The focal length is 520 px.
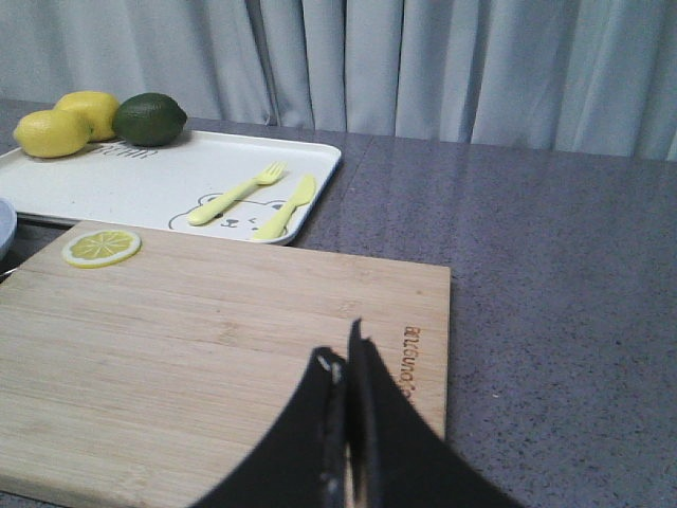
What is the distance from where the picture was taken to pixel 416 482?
0.215 ft

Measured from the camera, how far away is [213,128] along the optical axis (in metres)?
0.766

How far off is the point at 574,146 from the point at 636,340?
1.297ft

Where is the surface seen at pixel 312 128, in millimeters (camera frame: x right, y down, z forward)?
(-33, -168, 775)

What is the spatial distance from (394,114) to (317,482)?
0.701 meters

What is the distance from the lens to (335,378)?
0.314 feet

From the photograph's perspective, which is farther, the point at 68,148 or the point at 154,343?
the point at 68,148

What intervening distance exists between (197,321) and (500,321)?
0.716 ft

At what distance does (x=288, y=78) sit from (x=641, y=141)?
1.566 feet

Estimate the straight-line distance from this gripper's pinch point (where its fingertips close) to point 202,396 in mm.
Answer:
203

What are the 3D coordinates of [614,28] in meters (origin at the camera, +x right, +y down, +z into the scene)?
(0.317, -0.243, 0.598)

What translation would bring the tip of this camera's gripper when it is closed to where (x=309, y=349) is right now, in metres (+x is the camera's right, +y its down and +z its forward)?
(-0.019, 0.037, 0.214)

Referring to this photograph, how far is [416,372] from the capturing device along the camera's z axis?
12.40 inches

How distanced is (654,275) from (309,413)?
17.94 inches

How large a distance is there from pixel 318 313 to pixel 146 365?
0.378ft

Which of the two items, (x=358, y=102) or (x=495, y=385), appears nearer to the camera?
(x=495, y=385)

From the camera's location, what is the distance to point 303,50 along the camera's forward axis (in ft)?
2.370

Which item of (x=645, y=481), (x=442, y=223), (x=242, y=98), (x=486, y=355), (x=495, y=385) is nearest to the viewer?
(x=645, y=481)

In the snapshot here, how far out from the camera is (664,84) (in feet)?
2.085

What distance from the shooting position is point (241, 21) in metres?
0.707

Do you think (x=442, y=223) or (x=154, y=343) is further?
(x=442, y=223)

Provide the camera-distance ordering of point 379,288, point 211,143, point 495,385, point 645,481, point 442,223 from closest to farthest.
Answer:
point 645,481
point 495,385
point 379,288
point 442,223
point 211,143

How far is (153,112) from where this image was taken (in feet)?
2.110

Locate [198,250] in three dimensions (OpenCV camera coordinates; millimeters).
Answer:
(-113, 7, 431)

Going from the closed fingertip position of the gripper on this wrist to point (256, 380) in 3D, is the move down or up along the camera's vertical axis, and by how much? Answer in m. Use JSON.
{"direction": "down", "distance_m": 0.049}

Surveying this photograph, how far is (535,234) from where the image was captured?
50.7 centimetres

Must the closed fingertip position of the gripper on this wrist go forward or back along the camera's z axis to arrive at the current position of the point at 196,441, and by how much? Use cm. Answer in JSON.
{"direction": "forward", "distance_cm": 15.2}
